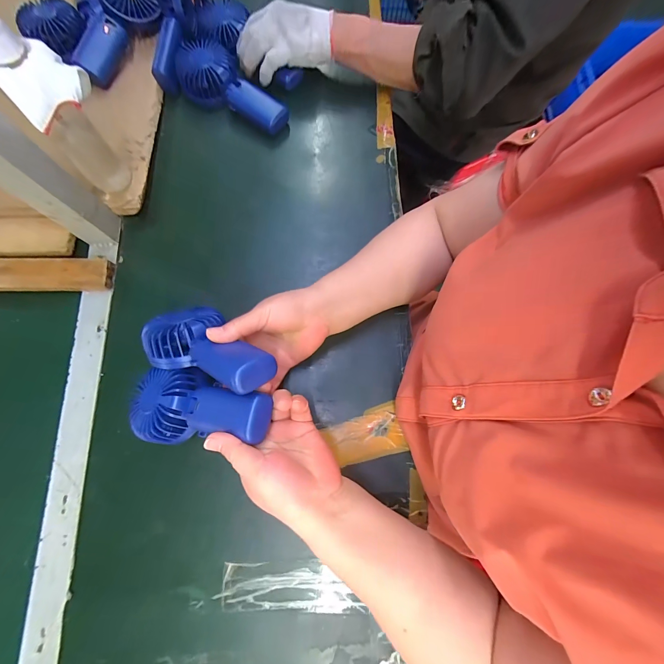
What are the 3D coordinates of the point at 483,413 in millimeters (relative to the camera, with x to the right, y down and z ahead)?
(105, 57, 209)

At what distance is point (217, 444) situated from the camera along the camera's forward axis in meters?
0.250

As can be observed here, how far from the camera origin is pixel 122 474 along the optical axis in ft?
1.154

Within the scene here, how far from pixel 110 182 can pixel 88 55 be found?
0.700 ft

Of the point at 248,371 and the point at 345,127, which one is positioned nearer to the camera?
the point at 248,371

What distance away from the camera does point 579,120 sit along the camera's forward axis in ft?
0.608

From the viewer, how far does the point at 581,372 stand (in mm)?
177

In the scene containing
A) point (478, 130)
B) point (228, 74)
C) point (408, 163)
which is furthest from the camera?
point (408, 163)

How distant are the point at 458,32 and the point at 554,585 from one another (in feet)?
1.817

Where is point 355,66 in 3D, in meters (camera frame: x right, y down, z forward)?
(0.036, -0.409, 0.464)

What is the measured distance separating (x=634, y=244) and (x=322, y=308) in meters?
0.227

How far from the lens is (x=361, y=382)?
37.6cm

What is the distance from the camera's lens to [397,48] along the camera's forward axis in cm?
43.7

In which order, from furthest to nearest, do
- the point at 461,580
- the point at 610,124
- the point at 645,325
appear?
the point at 461,580 → the point at 610,124 → the point at 645,325

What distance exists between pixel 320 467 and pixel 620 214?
0.265 metres

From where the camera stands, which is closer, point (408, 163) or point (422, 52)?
point (422, 52)

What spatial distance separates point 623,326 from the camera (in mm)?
161

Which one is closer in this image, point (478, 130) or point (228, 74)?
point (228, 74)

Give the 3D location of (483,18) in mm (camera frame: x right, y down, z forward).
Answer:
(204, -420, 404)

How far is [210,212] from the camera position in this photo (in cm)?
49.4

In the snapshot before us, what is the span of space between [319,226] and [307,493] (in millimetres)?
331

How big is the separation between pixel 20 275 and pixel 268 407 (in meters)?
0.404

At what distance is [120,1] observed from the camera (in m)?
0.466
